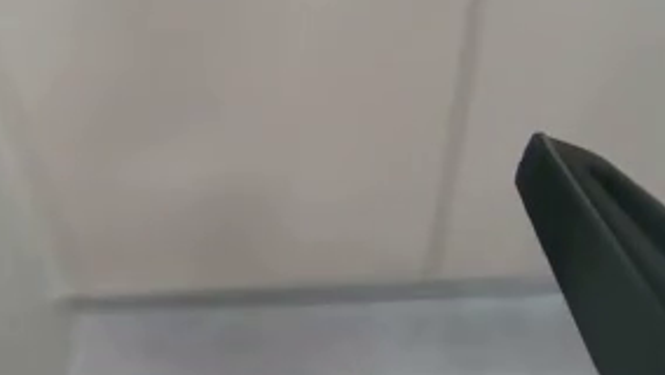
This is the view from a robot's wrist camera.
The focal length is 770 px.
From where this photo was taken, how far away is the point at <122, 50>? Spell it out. fifty-eight centimetres
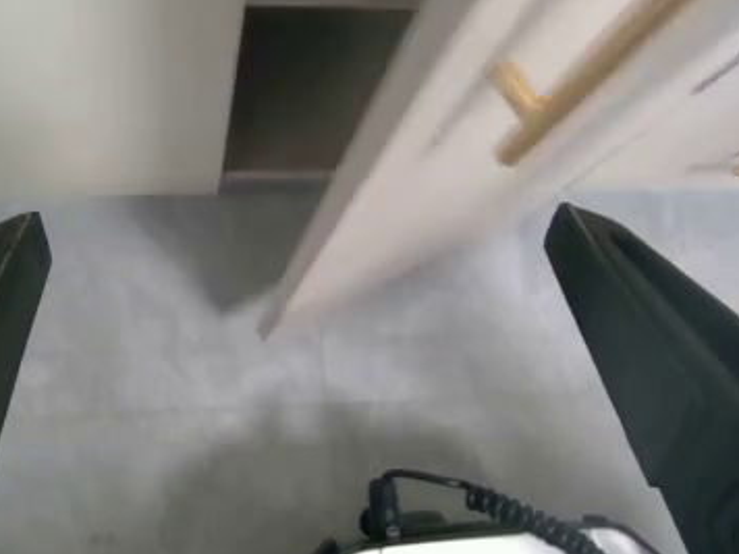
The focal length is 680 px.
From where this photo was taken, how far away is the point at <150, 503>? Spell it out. sixty-seven centimetres
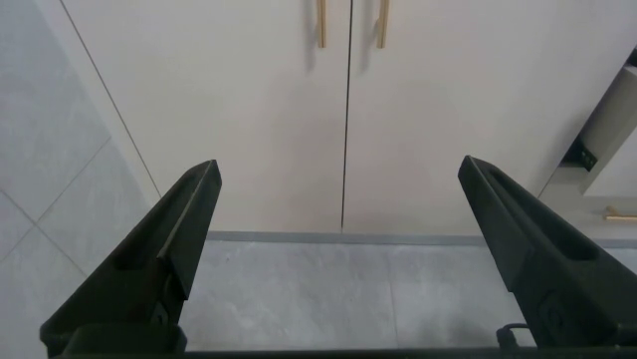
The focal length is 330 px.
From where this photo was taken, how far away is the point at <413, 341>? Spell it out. sixty-six centimetres
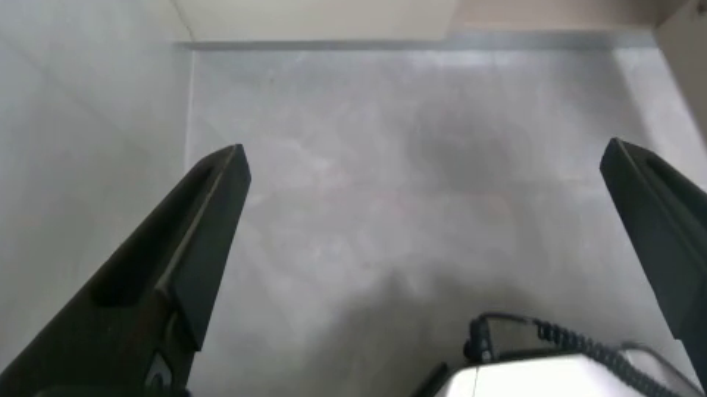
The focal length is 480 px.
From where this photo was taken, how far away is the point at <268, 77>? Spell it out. eighty centimetres
